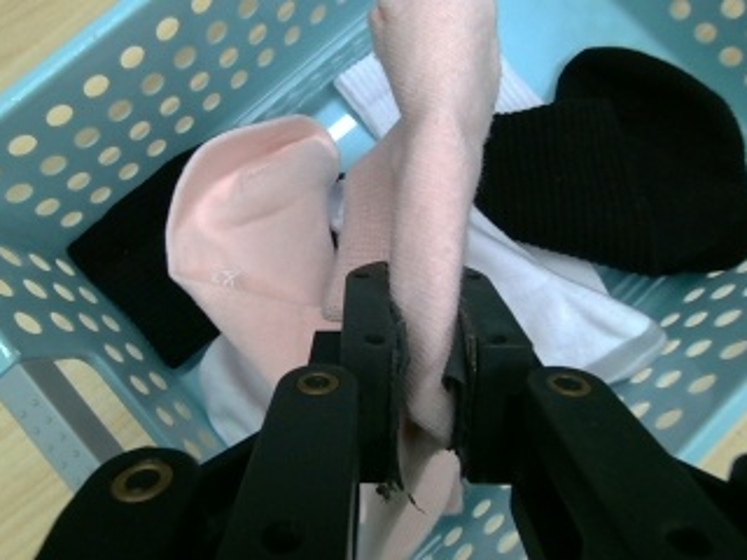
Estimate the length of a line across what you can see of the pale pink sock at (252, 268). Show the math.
Physical span ≈ 8.6 cm
Opposite edges: (252, 127), (252, 362)
Span in the image = 362 - 127 = 235 px
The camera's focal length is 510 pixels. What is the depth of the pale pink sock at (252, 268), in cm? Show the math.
Depth = focal length * physical span / span in the image = 510 * 8.6 / 235 = 18.7 cm
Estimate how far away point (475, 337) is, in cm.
8.3
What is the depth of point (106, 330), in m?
0.191
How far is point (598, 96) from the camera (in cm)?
22.3
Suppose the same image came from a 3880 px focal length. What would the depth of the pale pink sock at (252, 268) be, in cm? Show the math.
Depth = focal length * physical span / span in the image = 3880 * 8.6 / 235 = 142.0 cm
